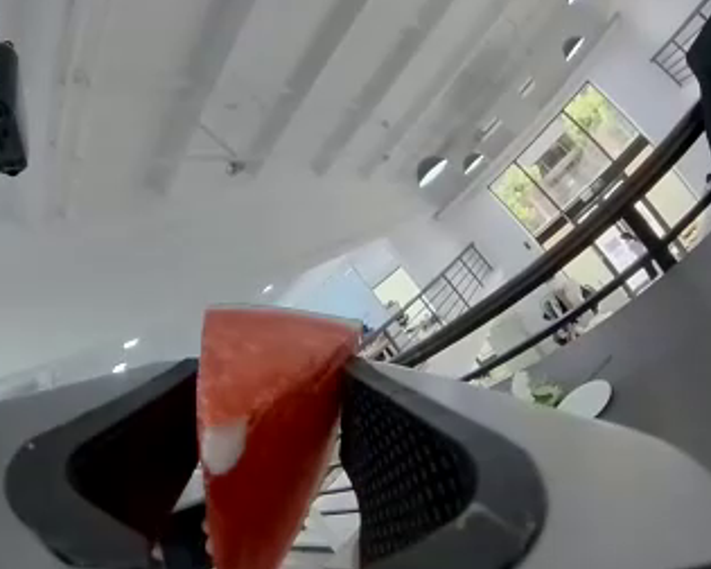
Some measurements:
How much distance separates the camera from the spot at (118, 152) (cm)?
235.7cm, roughly.
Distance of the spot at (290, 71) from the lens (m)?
I'd say 3.093m.
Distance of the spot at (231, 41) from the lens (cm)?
The camera is 209.7cm from the spot at (231, 41).
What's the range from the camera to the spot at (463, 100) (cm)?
Maybe 596.9cm.
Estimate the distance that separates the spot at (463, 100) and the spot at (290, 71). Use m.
Estimated: 4.199m.
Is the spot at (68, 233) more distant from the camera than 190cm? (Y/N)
Y
